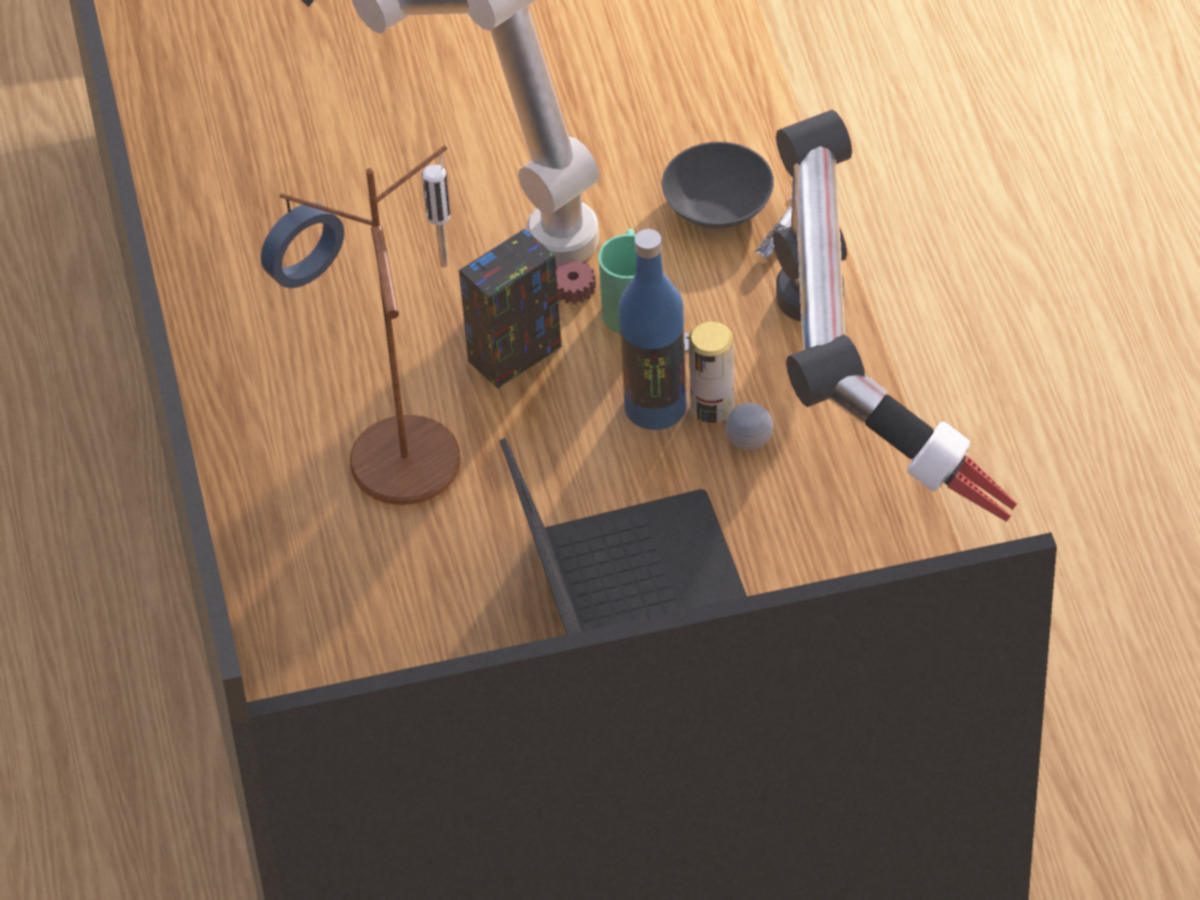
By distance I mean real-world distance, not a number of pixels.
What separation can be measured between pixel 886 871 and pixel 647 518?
0.499m

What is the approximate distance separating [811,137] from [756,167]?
37.0 centimetres

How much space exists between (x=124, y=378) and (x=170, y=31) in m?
0.769

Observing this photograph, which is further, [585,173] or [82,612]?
[82,612]

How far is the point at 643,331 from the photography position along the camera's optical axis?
4.675 meters

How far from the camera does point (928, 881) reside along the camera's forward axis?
467.9cm

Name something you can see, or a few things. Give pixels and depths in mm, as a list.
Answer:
- gear (575, 281): 4940 mm
- bottle (652, 341): 4687 mm

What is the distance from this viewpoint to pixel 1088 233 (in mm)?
5993

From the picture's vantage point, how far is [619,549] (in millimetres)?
4685

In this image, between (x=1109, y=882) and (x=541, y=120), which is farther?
(x=1109, y=882)

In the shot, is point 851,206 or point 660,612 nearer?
point 660,612

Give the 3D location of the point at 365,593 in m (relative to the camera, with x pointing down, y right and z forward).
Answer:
(0.168, -0.274, 4.675)

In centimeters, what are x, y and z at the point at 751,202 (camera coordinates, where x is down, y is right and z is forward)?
(-31.2, 19.1, 503.2)

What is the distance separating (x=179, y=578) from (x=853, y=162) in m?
1.247

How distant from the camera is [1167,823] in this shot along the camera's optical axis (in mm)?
5322

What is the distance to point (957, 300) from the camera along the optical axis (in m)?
5.919

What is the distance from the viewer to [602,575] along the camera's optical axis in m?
4.662

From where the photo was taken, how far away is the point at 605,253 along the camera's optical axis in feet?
15.992
